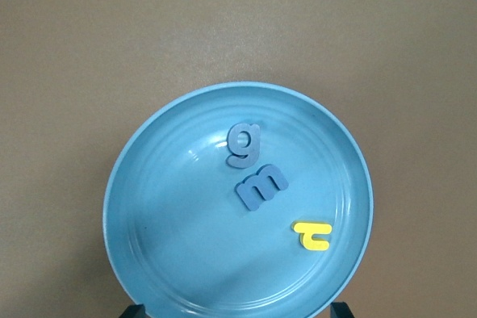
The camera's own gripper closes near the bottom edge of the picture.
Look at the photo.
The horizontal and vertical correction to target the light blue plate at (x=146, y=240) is 7.2 cm to the left and 1.8 cm up.
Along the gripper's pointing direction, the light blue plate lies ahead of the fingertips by 6.8 cm.
